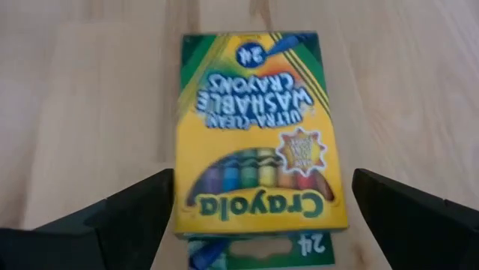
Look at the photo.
[request] Any idea how wide the crayon box near [258, 175] is?
[reply] around 6.9cm
[request] Depth reading at the crayon box near [258, 175]?
[reply] around 10.2cm
